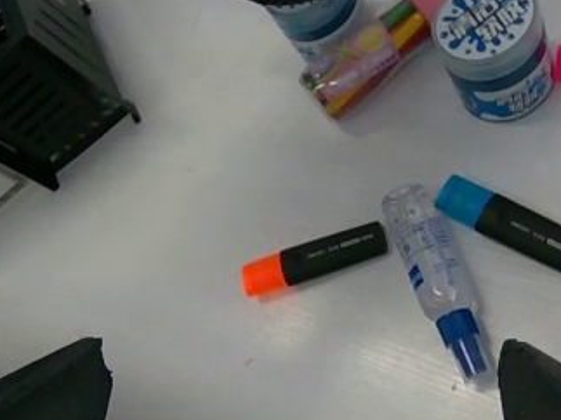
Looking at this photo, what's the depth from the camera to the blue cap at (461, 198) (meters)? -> ~0.428 meters
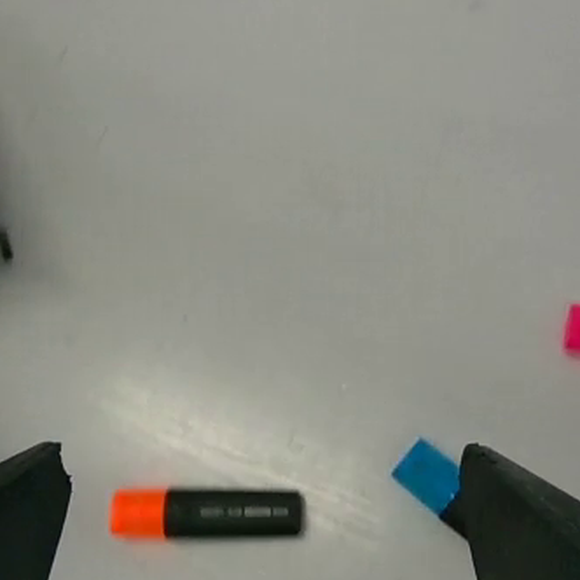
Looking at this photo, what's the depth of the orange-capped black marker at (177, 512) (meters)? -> ~0.364 meters
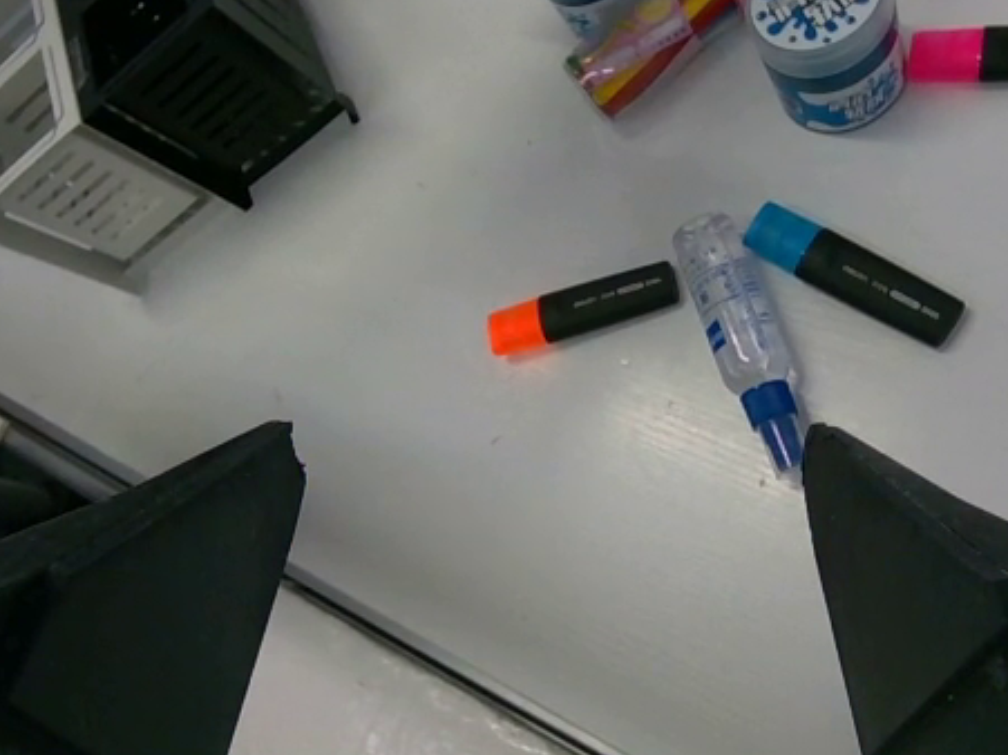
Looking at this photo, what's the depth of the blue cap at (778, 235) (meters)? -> ~0.417 meters
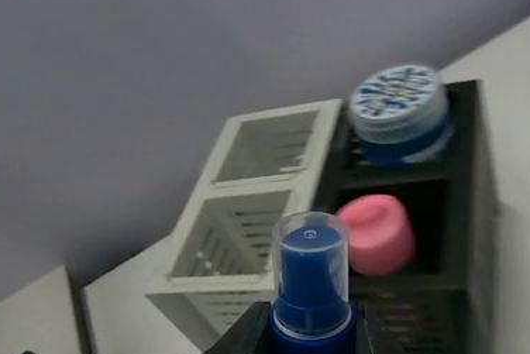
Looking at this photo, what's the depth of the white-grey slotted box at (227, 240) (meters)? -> ~0.435 meters
